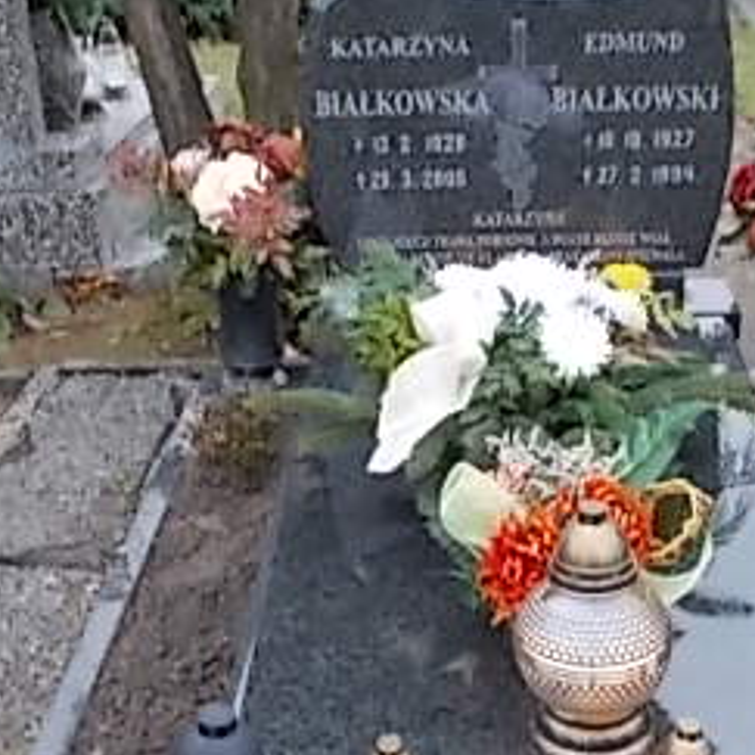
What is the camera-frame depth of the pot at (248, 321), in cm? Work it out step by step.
Edges: (246, 280), (251, 378)
Real size across the view ≈ 20.9 cm
Size in the image = √((251 - 246)² + (378 - 280)²) = 98 px
Focal length ≈ 1490 px
Distance from the camera = focal length × real size / size in the image = 1490 × 20.9 / 98 = 317.8 cm
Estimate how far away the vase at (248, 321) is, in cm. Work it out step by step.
Edges: (246, 280), (251, 378)
Real size across the view ≈ 20.9 cm
Size in the image = √((251 - 246)² + (378 - 280)²) = 98 px
Distance from the camera = focal length × real size / size in the image = 1490 × 20.9 / 98 = 317.8 cm
